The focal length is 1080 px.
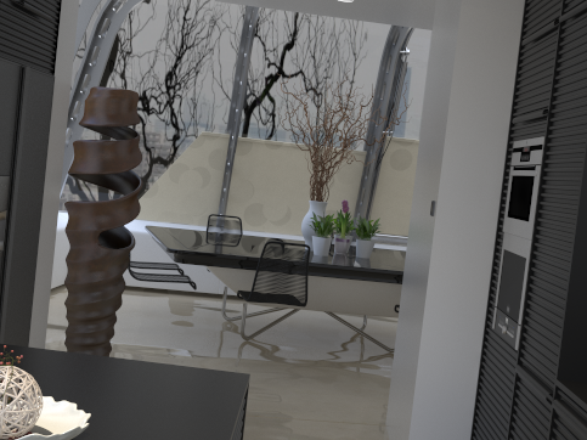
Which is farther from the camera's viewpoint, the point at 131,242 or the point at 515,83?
the point at 131,242

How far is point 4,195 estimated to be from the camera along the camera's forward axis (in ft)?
16.9

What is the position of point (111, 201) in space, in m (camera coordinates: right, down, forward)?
(-1.14, -0.12, 6.71)

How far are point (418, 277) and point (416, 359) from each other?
51cm

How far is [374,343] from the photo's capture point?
9196 mm

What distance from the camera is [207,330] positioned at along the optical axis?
30.2 feet

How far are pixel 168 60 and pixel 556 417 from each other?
834cm

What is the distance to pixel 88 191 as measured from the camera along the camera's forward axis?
11.5 meters

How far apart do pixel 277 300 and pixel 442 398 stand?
3.11 m

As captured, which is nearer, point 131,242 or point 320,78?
point 131,242

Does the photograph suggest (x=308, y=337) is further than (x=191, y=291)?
No

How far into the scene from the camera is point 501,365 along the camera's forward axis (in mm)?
4437

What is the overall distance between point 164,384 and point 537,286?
69.4 inches

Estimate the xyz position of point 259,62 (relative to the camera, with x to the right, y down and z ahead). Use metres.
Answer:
(-0.36, -1.66, 11.37)

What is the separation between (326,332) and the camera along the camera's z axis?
9880 millimetres

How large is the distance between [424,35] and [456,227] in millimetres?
6907

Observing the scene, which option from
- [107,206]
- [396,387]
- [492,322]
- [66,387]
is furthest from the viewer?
[107,206]

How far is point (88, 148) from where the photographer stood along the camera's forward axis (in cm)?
674

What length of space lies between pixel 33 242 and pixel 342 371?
2.98 metres

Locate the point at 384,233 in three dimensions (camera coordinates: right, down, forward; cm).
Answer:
(102, 16, 1217)

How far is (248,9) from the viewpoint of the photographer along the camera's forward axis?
11.0 metres

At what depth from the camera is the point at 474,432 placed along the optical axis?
191 inches

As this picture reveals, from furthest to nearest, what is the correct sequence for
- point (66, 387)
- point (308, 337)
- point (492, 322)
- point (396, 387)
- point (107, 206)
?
point (308, 337) > point (107, 206) > point (396, 387) > point (492, 322) > point (66, 387)
